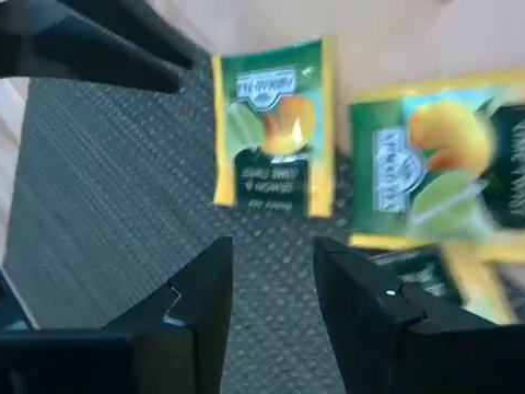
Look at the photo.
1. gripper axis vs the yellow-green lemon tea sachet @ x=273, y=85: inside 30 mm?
nope
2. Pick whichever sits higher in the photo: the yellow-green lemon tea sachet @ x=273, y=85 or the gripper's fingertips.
the yellow-green lemon tea sachet @ x=273, y=85
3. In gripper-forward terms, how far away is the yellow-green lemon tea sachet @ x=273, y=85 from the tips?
~0.07 m
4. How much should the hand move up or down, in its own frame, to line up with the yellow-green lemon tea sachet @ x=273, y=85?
up: 0.05 m
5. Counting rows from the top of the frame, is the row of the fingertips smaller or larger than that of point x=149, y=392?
smaller
